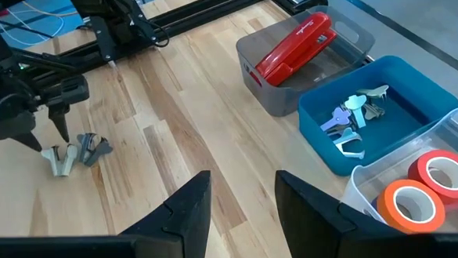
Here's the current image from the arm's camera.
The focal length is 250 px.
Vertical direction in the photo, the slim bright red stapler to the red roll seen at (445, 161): down.
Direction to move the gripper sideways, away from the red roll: left.
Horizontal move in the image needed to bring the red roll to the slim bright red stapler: left.
